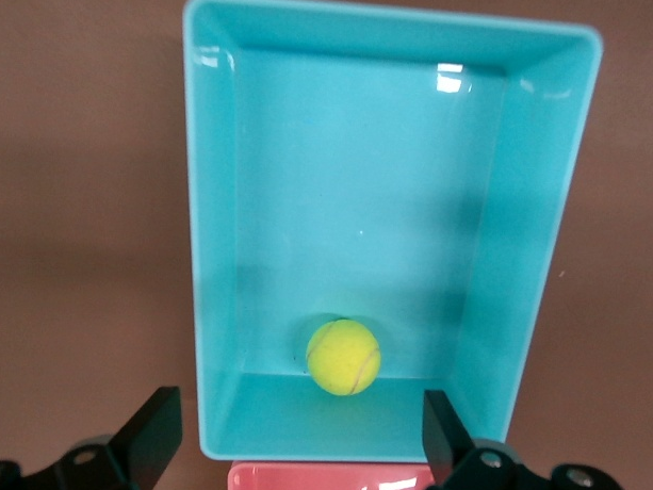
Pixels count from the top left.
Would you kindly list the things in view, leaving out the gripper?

Blue bin, tennis ball, pink container, brown surface

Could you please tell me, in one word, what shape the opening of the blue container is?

Rectangular

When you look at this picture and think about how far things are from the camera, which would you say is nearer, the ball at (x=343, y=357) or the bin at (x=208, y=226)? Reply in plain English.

The bin, it seems.

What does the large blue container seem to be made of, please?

It seems to be made of smooth, shiny plastic.

